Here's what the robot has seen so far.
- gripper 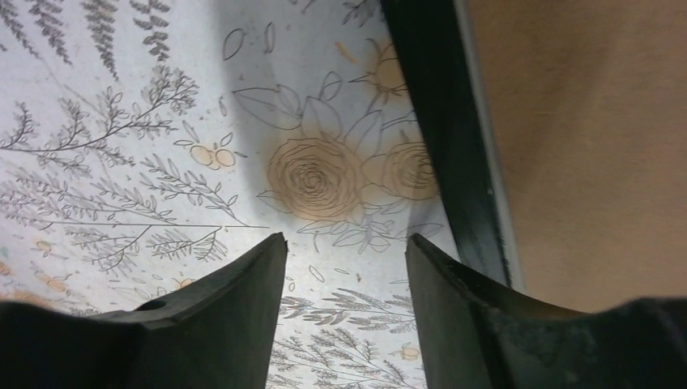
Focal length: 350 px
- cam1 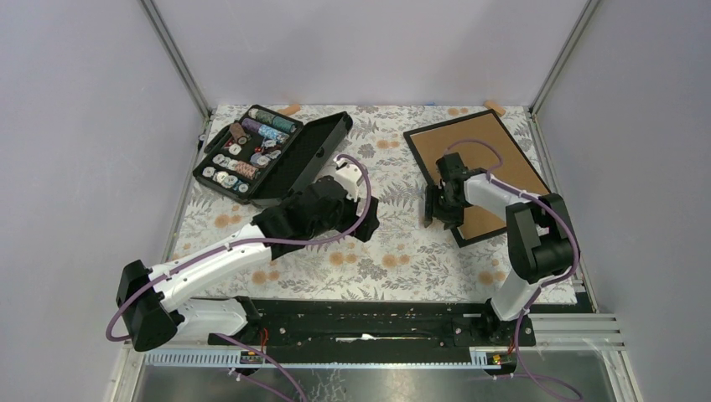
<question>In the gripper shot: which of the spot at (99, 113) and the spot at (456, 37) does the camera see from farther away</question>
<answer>spot at (99, 113)</answer>
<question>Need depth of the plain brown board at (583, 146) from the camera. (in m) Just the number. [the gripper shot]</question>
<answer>0.104</answer>
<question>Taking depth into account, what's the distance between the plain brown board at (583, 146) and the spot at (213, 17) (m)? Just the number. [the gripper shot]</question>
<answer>0.120</answer>
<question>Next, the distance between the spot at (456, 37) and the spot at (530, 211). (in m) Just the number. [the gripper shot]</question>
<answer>0.065</answer>
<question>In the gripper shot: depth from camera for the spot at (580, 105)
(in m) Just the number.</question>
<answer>0.097</answer>
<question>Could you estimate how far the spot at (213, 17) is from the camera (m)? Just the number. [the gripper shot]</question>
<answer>0.109</answer>
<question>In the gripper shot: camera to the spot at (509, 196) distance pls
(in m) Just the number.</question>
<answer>0.119</answer>
